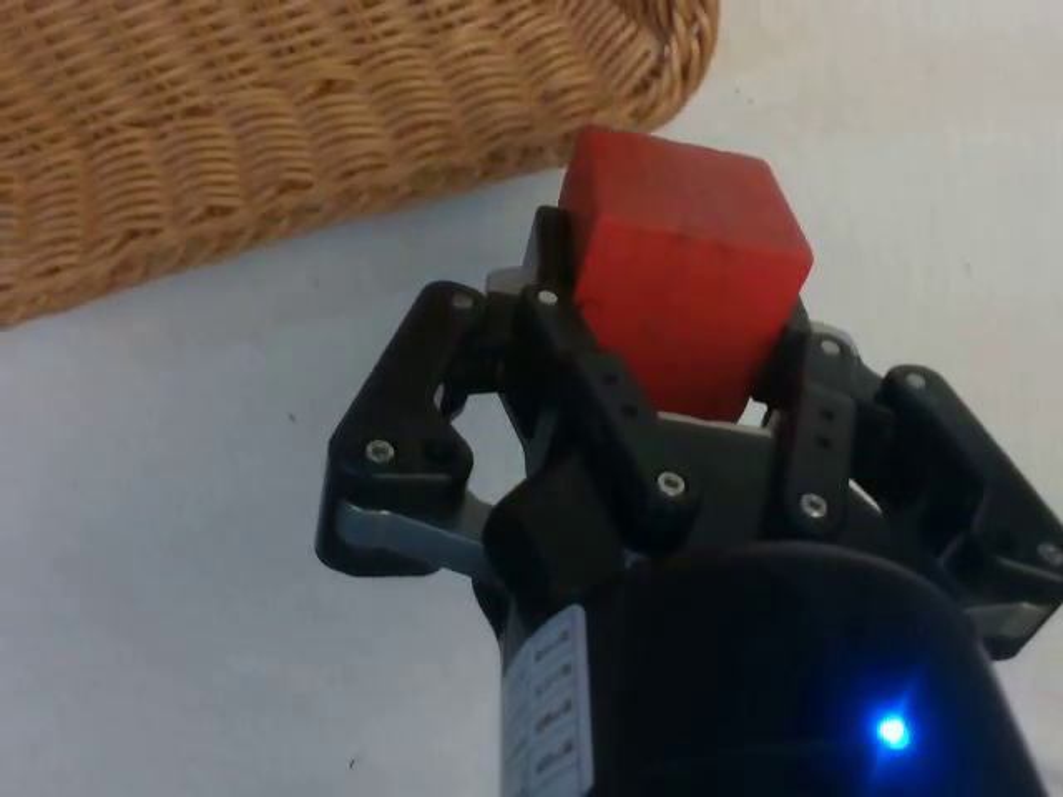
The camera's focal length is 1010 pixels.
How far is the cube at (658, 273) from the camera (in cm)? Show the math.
True span ≈ 4.4 cm
Edge pixels: (579, 257), (797, 302)
Span in pixels = sqrt((797 - 579)^2 + (302 - 257)^2) = 223 px
Distance from the camera = focal length * true span / span in pixels = 1010 * 4.4 / 223 = 19.9 cm
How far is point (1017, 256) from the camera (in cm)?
43.4
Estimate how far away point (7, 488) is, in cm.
44.3
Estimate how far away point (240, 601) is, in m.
0.501
